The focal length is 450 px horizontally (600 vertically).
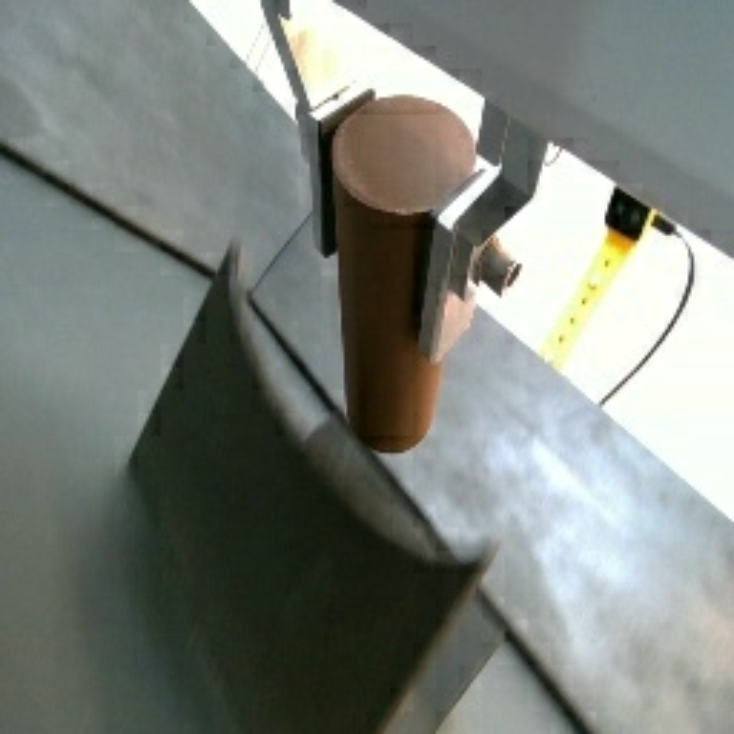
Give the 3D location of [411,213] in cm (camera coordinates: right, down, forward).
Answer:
(1.3, -2.9, 11.1)

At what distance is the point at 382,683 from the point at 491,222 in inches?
3.35

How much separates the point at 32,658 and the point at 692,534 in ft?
1.34

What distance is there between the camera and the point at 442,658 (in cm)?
18.2

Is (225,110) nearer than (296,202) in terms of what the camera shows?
Yes

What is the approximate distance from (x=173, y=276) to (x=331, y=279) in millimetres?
180

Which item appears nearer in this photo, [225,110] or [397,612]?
[397,612]

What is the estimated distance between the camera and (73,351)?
200 mm

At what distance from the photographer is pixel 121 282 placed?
29.7 cm

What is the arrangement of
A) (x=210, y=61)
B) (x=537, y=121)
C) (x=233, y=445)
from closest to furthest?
(x=537, y=121) < (x=233, y=445) < (x=210, y=61)

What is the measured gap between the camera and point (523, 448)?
0.38 m

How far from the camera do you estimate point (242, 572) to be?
134 millimetres

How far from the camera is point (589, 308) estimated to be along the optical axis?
48.9cm

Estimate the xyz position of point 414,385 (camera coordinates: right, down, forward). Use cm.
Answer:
(1.9, 0.4, 15.2)

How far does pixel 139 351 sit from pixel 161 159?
0.743 ft

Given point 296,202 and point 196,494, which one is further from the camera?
point 296,202

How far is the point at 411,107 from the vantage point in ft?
0.42

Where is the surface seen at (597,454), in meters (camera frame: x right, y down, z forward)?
(0.203, 0.054, 0.379)

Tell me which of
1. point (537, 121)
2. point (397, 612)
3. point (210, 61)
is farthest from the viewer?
point (210, 61)

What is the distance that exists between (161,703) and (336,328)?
0.36 m

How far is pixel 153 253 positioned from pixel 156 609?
0.31 metres

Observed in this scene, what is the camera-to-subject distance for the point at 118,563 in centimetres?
13.6

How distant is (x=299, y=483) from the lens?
12.8 centimetres
